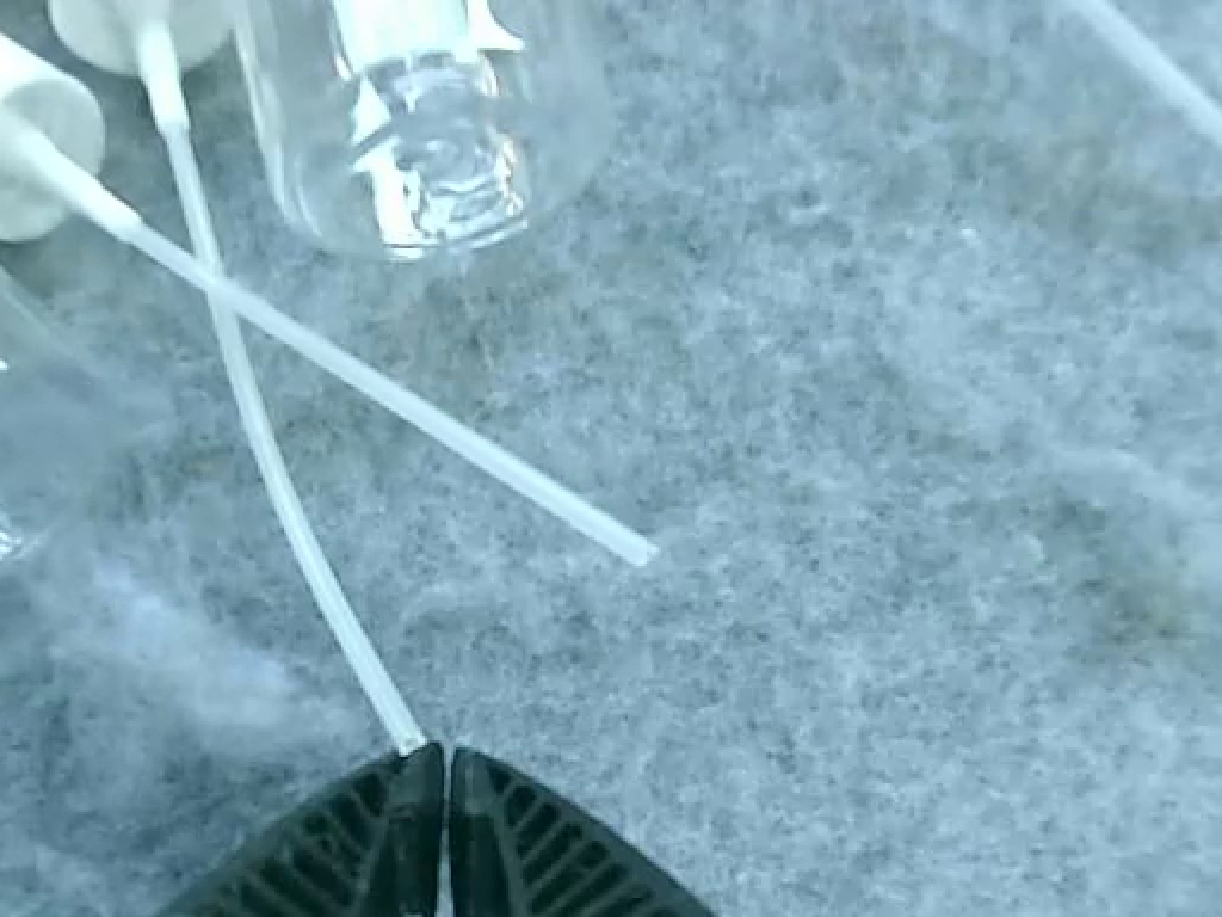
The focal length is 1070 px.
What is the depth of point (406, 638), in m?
0.14
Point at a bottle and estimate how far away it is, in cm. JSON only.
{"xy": [423, 125], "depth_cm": 15.0}
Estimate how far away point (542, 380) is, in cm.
14.7
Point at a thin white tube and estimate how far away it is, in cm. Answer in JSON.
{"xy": [1127, 46], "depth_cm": 15.2}
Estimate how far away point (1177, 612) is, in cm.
14.1
